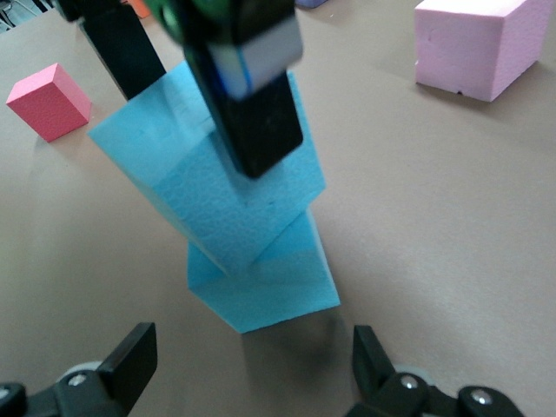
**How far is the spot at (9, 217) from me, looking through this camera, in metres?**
~0.345 m

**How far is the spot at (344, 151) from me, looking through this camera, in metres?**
~0.258 m

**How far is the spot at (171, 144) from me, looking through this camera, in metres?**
~0.108 m

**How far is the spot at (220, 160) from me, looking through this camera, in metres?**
~0.110 m

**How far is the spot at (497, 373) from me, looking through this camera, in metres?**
~0.145 m

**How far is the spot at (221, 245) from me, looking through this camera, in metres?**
~0.129 m

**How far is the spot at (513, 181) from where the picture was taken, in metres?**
~0.200 m

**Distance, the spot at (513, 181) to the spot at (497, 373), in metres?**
~0.113 m

